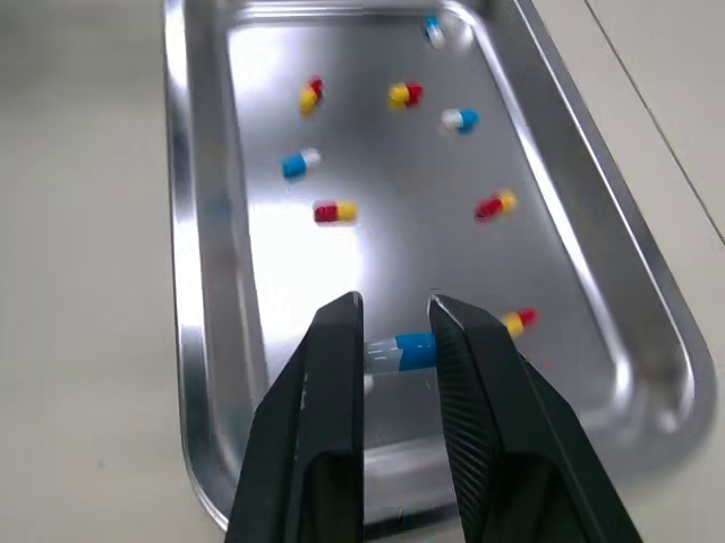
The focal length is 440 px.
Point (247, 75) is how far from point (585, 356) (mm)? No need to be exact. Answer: My estimate is 224 mm.
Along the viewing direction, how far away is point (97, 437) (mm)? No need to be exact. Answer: The depth is 162 mm.
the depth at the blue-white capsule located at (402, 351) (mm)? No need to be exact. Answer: It's roughly 93 mm from the lens.
